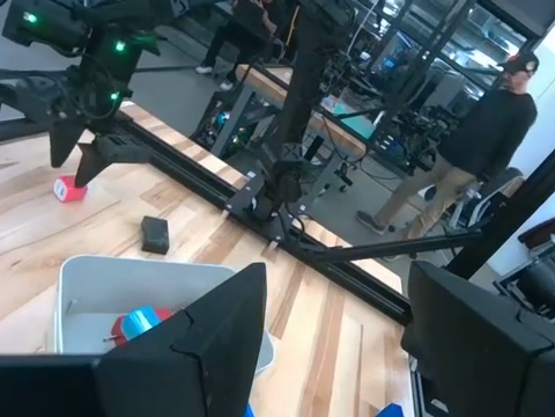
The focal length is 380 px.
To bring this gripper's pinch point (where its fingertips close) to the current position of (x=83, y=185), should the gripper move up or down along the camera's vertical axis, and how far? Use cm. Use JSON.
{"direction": "up", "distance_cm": 5.1}

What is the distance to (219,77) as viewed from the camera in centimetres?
447.6

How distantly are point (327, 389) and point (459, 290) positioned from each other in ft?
1.560

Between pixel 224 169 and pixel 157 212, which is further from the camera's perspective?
pixel 224 169

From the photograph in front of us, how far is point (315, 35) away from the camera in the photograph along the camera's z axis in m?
0.530

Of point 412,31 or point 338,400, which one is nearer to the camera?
point 338,400

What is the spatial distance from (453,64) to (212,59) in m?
2.656

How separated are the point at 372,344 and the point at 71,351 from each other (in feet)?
1.475

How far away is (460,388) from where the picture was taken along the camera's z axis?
0.076 meters

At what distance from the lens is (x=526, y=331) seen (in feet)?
0.200

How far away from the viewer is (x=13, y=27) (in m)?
0.415

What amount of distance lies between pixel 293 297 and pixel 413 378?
0.800ft

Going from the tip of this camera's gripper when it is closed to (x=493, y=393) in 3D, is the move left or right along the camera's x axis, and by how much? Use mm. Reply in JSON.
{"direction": "right", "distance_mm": 20}

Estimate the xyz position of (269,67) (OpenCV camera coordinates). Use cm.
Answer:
(-3.9, -80.5, 216.1)

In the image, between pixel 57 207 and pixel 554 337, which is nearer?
pixel 554 337

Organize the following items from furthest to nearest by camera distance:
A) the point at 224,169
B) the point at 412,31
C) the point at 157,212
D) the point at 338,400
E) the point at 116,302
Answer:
the point at 412,31 → the point at 224,169 → the point at 157,212 → the point at 338,400 → the point at 116,302

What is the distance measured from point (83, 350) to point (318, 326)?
33.7 cm

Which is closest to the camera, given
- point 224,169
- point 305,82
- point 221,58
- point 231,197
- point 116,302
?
point 116,302

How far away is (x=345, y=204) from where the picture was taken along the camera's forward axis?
134.16 inches

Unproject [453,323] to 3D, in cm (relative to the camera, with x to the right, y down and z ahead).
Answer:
(3.8, 2.5, 7.7)

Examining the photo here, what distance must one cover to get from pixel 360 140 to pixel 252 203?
138.4 cm

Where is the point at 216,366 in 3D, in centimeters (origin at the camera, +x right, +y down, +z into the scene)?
(-1.0, 2.7, 6.4)

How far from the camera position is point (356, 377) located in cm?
54.2

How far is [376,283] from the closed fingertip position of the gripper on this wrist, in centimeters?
69.5

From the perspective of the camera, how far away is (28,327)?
378mm

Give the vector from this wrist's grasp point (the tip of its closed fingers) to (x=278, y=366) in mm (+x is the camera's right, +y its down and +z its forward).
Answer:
(-18, 186, 379)

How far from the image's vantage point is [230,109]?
8.798ft
